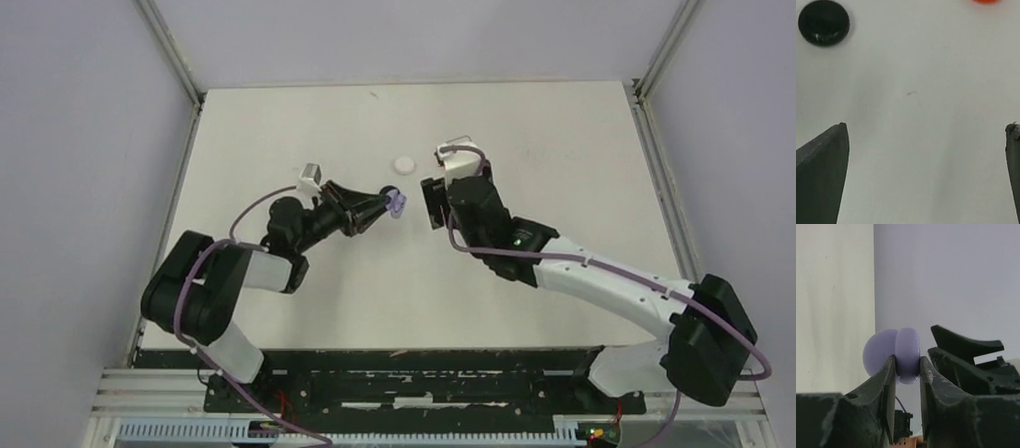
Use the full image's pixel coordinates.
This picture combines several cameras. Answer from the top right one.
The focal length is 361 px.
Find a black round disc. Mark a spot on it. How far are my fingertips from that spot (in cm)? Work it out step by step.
Where the fingertips would meet: at (926, 131), depth ≈ 14.9 cm
Black round disc: at (824, 22), depth ≈ 34.5 cm
Ahead = object depth - fingertip depth = 34.5 - 14.9 = 19.6 cm
Right of the fingertips ≈ -10.1 cm
Down from the fingertips ≈ -8.2 cm
Total distance = √(ahead² + right² + down²) = √(19.6² + (-10.1)² + (-8.2)²) = 23.5 cm
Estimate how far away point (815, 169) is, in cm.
10.5
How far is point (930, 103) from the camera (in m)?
0.349
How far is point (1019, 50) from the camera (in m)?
0.376
